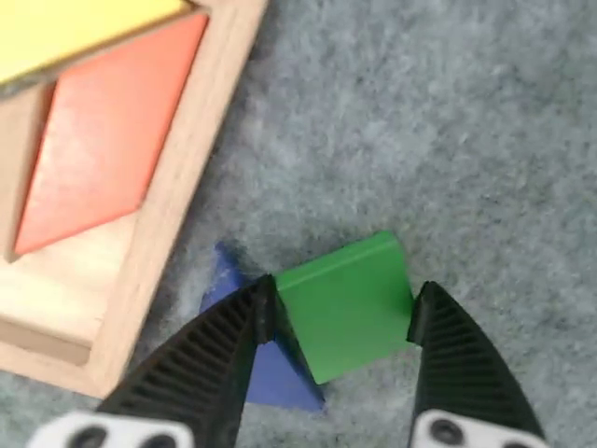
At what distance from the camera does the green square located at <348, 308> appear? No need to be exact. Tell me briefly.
Close to 115 mm.
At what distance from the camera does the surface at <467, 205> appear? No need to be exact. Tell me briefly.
Roughly 121 mm.
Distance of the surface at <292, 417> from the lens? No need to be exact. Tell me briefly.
144 mm.
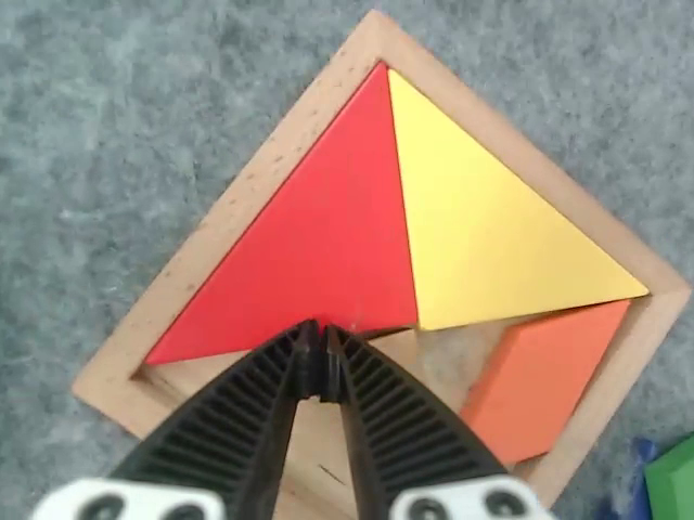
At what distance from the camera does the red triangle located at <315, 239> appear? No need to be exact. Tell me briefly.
Close to 130 mm.
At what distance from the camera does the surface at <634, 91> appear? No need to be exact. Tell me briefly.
Roughly 154 mm.
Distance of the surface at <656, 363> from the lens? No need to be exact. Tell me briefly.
153 mm.
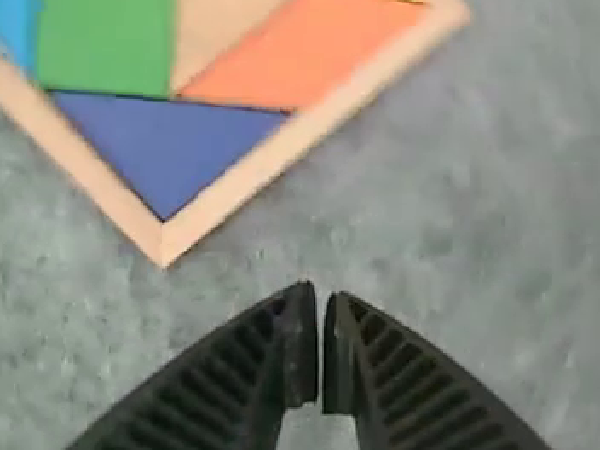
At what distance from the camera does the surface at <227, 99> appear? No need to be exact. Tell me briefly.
Close to 231 mm.
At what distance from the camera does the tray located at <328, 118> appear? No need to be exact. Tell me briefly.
Roughly 235 mm.
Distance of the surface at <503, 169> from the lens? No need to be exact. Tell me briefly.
252 mm.
